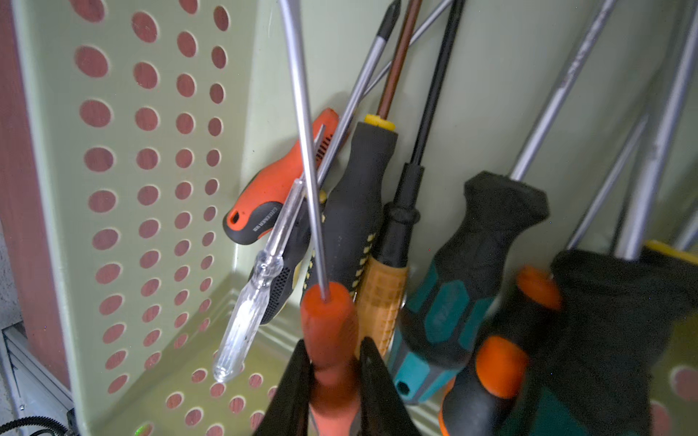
To center the long-shafted screwdriver at (354, 203) on the tool axis, the gripper moves 0.005 m to the right and 0.045 m up.
Along the tool axis, the long-shafted screwdriver at (354, 203) sits beyond the tool tip by 0.034 m.
